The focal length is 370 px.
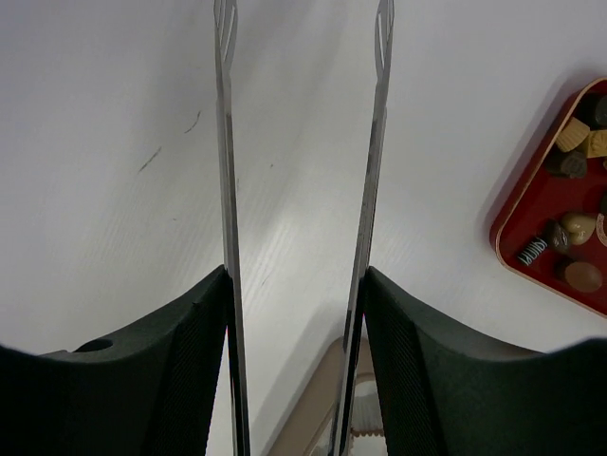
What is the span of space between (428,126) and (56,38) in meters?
0.271

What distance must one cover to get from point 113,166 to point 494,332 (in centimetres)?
35.7

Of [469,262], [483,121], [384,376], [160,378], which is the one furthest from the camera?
[469,262]

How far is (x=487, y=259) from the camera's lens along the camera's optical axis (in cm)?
32.7

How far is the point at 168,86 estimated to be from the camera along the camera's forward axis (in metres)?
0.262

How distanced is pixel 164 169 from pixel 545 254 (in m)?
0.331

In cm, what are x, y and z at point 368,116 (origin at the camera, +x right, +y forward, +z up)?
(4.9, 28.4, 8.7)

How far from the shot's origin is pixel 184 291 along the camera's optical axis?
0.299 metres

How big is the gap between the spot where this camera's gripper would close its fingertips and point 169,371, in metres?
0.077

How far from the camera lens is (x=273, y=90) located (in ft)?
0.889

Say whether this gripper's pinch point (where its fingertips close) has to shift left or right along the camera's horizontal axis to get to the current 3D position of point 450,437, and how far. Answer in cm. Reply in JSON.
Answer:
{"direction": "right", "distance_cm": 3.0}

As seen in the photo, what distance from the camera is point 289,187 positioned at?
289 millimetres

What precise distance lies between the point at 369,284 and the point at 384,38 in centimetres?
21.5

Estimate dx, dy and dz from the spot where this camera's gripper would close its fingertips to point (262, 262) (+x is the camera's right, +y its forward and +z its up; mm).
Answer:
(-31, 152, -8)

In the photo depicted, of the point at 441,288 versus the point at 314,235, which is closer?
the point at 314,235

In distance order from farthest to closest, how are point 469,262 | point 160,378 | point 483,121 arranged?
point 469,262 > point 483,121 > point 160,378

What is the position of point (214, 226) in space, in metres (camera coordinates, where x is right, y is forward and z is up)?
(-0.070, 0.289, 0.003)

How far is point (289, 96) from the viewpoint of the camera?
0.273 m

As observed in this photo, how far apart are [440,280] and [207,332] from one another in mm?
265

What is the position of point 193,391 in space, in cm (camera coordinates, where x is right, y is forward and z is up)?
(-2.8, 9.3, -4.1)

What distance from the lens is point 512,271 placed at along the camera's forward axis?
0.311 meters

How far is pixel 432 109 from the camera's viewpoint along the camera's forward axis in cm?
28.9

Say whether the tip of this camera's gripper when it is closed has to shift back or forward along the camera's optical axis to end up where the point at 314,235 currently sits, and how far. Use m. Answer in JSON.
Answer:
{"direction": "forward", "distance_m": 0.152}

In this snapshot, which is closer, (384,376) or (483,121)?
(384,376)

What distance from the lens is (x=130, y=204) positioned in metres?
0.277

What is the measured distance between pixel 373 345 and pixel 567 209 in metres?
0.291
